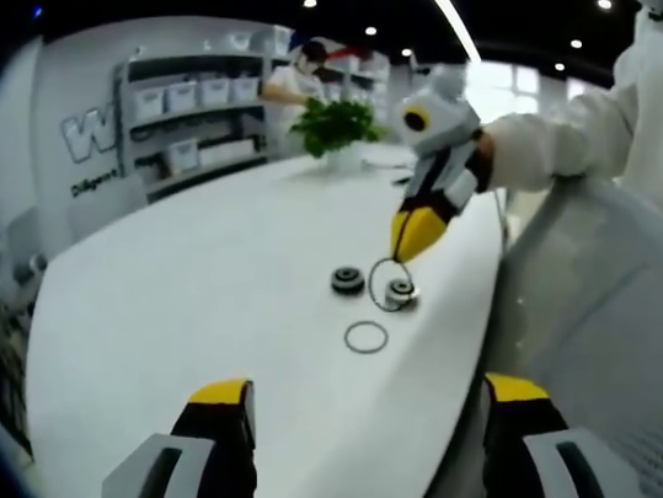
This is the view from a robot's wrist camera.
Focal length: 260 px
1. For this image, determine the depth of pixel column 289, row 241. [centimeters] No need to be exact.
47
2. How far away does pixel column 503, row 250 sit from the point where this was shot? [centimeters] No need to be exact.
41
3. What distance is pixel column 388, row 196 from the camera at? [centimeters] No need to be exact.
69
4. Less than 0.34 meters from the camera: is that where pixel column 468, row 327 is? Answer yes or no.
Yes.
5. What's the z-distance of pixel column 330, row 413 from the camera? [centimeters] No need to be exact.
18
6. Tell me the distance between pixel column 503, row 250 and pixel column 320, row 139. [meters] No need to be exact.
0.74
